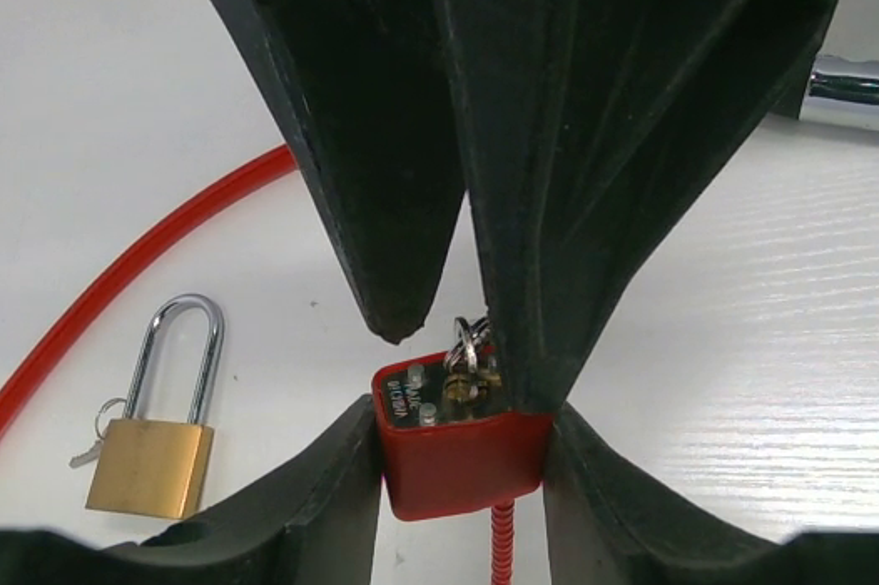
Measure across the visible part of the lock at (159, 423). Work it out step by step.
True size ~ 11.4 cm
Endpoints: (140, 513), (187, 294)
Size in the image = sqrt((187 - 140)**2 + (513 - 294)**2) = 224 px
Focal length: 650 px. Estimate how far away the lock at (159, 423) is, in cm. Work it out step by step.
Distance from the camera = focal length * true size / size in the image = 650 * 11.4 / 224 = 33.1 cm
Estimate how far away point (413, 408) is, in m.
0.12
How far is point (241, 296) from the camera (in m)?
0.34
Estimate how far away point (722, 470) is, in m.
0.24
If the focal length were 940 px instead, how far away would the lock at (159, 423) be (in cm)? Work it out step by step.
Distance from the camera = focal length * true size / size in the image = 940 * 11.4 / 224 = 47.8 cm
